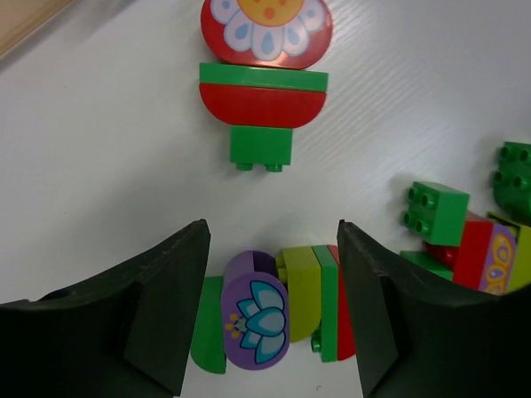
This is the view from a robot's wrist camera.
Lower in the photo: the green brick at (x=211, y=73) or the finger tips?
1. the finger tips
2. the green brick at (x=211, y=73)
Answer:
1
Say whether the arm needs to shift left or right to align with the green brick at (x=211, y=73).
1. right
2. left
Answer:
2
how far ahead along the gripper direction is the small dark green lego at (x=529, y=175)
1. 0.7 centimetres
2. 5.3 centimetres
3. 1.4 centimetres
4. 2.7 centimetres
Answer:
2
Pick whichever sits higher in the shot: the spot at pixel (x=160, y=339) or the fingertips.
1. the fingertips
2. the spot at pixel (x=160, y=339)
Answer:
1
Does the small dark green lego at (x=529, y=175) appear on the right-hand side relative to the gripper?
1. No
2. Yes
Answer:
2
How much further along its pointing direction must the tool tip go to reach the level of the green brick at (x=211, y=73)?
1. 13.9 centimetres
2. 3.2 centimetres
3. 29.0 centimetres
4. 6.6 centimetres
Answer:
4
